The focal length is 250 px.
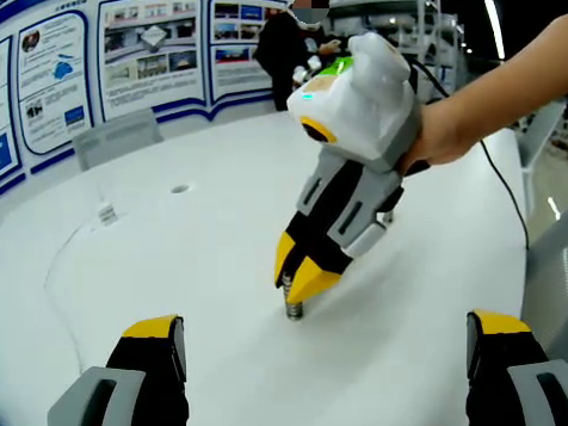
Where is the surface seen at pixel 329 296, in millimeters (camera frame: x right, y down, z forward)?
(46, 88, 251)

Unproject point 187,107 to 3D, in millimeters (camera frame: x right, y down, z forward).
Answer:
(-901, -926, 2042)

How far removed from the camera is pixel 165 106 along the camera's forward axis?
74.52 inches

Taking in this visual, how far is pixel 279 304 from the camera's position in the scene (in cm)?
24.9

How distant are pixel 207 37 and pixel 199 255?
7.571 ft

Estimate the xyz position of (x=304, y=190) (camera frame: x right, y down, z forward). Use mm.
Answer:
(18, -20, 220)

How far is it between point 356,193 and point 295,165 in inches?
16.26

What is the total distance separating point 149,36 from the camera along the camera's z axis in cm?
149.5

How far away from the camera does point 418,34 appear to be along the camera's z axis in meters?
1.492

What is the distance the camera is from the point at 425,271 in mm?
259

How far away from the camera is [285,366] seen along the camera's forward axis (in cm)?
18.8

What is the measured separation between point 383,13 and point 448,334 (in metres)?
3.190

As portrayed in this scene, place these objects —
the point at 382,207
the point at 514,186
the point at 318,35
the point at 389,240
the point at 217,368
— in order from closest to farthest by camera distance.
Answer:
the point at 382,207 → the point at 217,368 → the point at 389,240 → the point at 514,186 → the point at 318,35

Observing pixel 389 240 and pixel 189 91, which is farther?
pixel 189 91

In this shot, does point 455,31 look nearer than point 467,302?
No

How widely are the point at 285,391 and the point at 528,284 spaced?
0.328 meters

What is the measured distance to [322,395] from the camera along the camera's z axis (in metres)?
0.161

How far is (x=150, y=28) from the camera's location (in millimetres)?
1460

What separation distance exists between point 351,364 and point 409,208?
0.286m

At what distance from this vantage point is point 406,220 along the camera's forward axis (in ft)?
1.154

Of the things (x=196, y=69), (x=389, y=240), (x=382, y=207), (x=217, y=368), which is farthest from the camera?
(x=196, y=69)

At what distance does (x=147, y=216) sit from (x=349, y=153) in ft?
1.306

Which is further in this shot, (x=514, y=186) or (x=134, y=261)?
(x=514, y=186)
